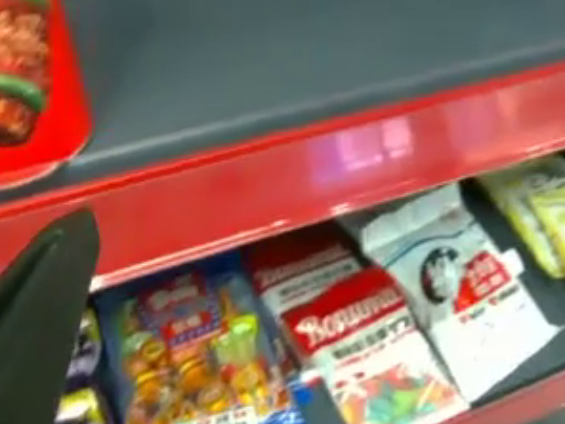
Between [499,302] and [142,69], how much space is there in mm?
499

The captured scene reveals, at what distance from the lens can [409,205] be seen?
70.4 centimetres

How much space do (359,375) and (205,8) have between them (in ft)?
1.30

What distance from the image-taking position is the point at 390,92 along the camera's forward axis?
0.27m

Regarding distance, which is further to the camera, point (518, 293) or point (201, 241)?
point (518, 293)

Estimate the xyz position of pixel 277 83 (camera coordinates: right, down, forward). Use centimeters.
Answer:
(-0.2, -5.4, 26.8)

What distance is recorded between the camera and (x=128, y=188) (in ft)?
0.76

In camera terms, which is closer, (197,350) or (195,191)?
(195,191)

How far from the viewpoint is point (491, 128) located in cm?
28.0

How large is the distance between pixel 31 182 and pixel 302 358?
429 mm

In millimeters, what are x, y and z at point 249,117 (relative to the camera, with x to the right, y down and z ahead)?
(-13, -37, 250)

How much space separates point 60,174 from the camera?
0.23m

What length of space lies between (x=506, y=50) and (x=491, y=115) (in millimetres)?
33

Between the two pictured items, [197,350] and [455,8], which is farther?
[197,350]

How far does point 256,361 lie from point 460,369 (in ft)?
0.68

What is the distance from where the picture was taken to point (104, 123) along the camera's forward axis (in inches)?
9.82

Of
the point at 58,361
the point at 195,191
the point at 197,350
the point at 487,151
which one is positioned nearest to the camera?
the point at 58,361

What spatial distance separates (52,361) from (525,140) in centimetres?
24.5

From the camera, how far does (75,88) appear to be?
227 millimetres

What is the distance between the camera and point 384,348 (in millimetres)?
609

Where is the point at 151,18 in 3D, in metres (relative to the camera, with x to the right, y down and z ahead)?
(-0.063, -0.092, 0.309)

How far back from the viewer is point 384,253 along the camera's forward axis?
67.0 cm

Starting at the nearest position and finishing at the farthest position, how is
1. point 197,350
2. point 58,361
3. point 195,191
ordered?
point 58,361, point 195,191, point 197,350
